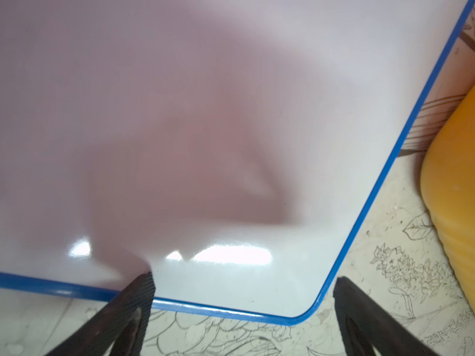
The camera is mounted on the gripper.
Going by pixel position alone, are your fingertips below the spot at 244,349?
no
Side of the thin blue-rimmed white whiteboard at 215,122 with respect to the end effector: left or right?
left
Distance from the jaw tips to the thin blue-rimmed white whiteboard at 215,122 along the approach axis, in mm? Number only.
31
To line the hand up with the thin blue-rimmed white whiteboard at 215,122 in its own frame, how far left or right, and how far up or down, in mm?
left: 14, up: 66
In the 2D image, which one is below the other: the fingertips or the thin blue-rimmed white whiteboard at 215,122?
the fingertips
